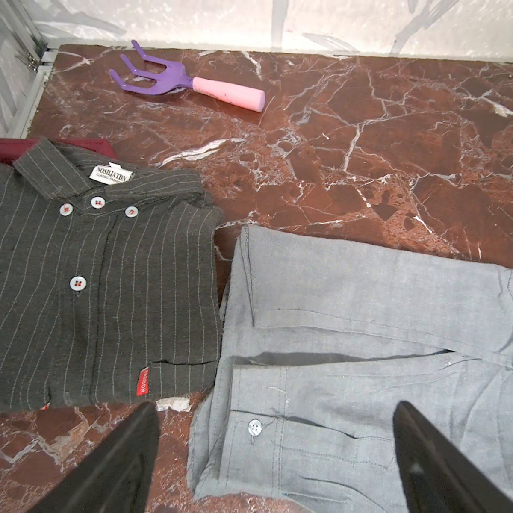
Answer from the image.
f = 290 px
Compute the depth of the button near 254,428 in camera coordinates. In mm, please. -> 253 mm
How do I reposition the tool tip sideways and up or down so it's aimed at the button near 254,428? In mm, please. -> 18 mm to the left; 152 mm down
Tell me the sideways distance I'd have to cover to line up with the dark grey pinstriped shirt near 36,288. In mm, please. -> 197 mm to the left
